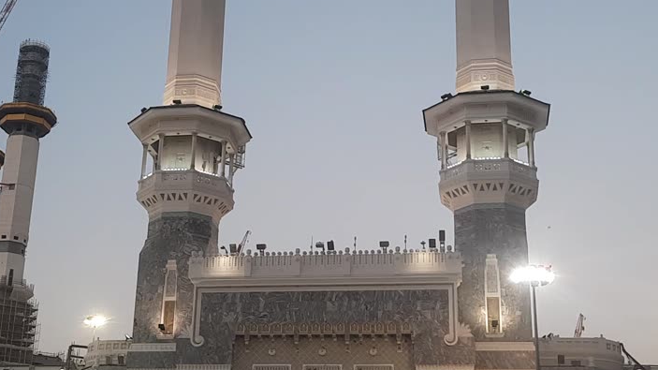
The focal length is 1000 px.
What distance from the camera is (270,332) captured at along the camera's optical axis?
50.5 metres

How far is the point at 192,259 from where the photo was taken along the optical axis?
53423 millimetres

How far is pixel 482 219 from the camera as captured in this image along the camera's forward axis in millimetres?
55809

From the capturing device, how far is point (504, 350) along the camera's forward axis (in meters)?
50.5

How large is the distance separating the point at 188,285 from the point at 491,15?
24.7 meters

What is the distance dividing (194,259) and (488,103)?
19.0 metres

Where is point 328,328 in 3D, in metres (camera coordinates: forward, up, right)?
(49.93, -7.17, -0.06)

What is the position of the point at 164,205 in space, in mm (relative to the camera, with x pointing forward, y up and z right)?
(58560, -1221, -9763)

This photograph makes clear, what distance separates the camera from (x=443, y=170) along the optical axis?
58.4m

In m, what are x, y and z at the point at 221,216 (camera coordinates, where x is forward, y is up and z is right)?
(60.42, -1.94, -6.57)

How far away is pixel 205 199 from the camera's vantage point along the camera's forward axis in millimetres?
58691

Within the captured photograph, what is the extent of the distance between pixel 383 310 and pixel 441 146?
13.2 metres

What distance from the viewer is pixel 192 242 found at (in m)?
57.7

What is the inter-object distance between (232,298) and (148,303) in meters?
7.22

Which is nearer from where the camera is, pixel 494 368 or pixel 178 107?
pixel 494 368

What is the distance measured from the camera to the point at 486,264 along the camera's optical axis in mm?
54678

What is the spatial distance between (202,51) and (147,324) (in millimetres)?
18240

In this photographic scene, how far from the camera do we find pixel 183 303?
54852mm

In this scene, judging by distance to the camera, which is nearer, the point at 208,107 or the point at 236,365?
the point at 236,365

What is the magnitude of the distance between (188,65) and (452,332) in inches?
993
